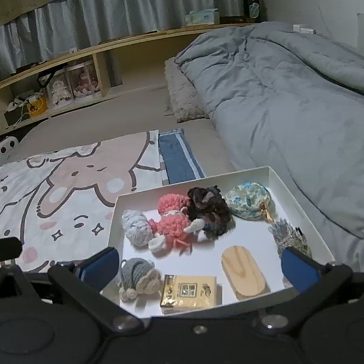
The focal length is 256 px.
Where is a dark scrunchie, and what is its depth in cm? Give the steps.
Position in the image: (209, 210)
Endpoints: (195, 187), (219, 235)
Apparent span = √((219 − 195)² + (235 − 187)²) = 54 px
Actual span ≈ 9.3 cm
Distance = focal length × actual span ÷ apparent span = 256 × 9.3 ÷ 54 = 44.1 cm
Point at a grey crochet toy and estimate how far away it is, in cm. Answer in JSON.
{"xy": [137, 277], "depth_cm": 33.0}
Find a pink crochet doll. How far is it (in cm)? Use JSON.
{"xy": [172, 218], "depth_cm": 40.8}
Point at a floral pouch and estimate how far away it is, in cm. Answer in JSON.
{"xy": [248, 200], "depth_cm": 45.3}
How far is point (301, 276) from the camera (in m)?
0.107
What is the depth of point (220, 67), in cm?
83.7
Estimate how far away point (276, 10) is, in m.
1.183
